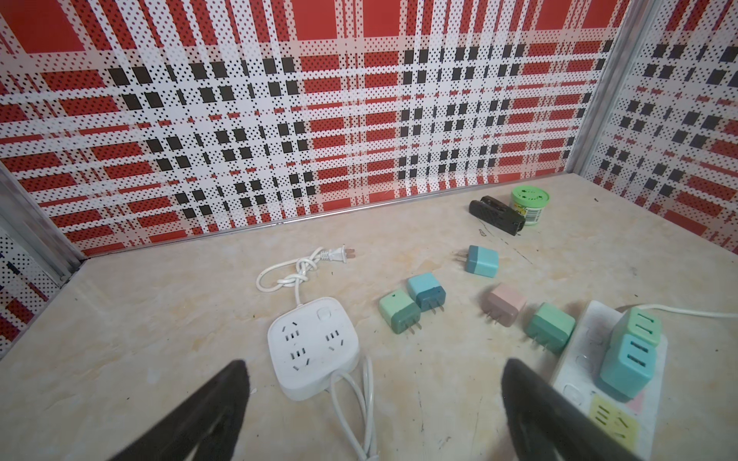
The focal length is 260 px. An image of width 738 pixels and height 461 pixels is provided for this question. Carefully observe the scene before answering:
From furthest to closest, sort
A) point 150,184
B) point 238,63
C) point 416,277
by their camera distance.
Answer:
point 150,184 > point 238,63 > point 416,277

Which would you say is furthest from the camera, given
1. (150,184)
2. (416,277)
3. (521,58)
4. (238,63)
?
(521,58)

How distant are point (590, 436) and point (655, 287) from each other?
50.6 centimetres

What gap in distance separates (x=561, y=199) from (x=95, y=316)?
0.89 meters

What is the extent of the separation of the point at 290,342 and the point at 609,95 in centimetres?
85.4

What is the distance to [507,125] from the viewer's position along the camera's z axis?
2.118 ft

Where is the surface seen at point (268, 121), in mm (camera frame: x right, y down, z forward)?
(-203, -191, 495)

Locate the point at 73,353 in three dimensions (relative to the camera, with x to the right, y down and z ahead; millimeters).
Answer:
(-396, 154, 340)

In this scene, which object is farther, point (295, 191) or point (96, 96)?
point (295, 191)

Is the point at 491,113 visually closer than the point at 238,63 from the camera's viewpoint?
No

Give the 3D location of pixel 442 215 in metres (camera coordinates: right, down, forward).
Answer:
(0.147, -0.025, 0.562)

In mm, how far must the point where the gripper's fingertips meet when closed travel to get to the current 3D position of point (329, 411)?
235

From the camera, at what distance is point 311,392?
28.4 cm

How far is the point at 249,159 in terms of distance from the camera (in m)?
0.52

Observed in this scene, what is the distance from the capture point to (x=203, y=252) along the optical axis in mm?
490

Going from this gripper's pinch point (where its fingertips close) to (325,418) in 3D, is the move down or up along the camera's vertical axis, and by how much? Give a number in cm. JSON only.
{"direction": "down", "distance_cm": 13.8}

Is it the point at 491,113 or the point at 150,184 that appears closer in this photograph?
the point at 150,184

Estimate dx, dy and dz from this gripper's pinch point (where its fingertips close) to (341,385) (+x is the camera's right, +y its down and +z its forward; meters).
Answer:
(-0.038, 0.119, 0.205)

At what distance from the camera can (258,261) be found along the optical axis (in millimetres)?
466

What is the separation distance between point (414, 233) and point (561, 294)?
0.827ft

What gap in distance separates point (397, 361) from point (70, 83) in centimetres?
60.0

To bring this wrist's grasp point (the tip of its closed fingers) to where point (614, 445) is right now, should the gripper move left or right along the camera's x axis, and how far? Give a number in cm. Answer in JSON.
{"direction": "right", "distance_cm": 5.6}

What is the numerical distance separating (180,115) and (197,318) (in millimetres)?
323

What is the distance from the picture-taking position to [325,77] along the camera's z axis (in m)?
0.48

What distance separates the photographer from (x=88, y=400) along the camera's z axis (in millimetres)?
295

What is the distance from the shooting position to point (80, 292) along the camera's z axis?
42.0 cm

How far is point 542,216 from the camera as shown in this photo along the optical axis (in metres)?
0.55
